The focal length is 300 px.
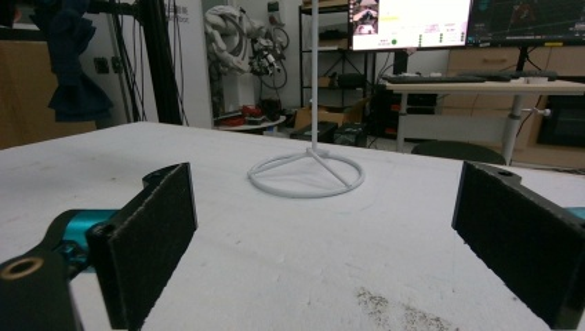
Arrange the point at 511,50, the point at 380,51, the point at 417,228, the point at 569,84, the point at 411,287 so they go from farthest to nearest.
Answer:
the point at 511,50
the point at 380,51
the point at 569,84
the point at 417,228
the point at 411,287

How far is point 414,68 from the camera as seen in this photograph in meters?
2.781

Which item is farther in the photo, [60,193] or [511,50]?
[511,50]

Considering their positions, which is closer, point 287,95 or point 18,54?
point 18,54

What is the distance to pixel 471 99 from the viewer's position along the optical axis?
210.4 centimetres

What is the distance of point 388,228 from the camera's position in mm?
244

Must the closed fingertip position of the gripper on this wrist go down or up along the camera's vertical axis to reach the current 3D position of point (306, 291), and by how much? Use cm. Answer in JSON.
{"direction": "down", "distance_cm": 7.0}

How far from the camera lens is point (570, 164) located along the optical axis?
2.028m

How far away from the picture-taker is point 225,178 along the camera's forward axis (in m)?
0.355

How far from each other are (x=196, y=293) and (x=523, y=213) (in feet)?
0.571

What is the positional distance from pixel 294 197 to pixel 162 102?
93.7 cm

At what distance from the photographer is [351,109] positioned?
2563 millimetres

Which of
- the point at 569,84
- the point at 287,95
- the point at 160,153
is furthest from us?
the point at 287,95

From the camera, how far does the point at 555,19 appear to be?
1.374 meters

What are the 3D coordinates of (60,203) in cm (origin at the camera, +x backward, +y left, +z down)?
(-30.3, 23.6, 3.9)

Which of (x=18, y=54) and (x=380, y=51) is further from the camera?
(x=380, y=51)

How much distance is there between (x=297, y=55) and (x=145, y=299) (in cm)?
328.7

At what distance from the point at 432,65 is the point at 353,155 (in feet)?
8.883

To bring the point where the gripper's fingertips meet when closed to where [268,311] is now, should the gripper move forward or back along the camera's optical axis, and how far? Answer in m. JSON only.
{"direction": "forward", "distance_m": 0.055}

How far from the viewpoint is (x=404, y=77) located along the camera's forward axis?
1.465 meters

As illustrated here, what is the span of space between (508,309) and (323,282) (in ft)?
0.336

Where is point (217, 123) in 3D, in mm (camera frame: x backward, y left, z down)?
(-2544, 633, -354)

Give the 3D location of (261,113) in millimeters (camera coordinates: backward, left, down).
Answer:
(-2731, 278, -467)

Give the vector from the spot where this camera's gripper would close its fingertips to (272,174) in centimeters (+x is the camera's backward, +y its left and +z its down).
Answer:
(-25.2, 3.2, 0.5)

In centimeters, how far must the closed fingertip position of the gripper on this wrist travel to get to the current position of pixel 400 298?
10.8

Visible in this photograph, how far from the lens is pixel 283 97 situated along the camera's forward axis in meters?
3.343

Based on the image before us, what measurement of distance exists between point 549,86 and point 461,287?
1431 millimetres
